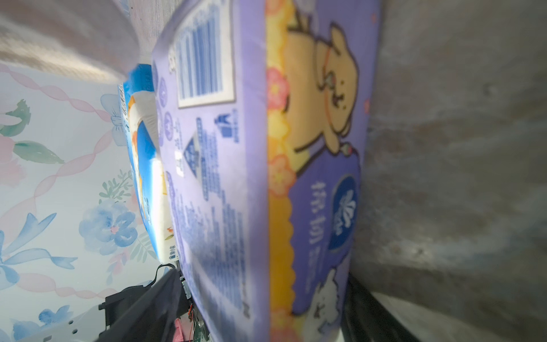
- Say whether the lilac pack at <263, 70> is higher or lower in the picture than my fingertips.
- higher
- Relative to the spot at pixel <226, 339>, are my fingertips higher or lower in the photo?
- higher
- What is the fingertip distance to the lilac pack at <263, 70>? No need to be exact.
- ~0.09 m
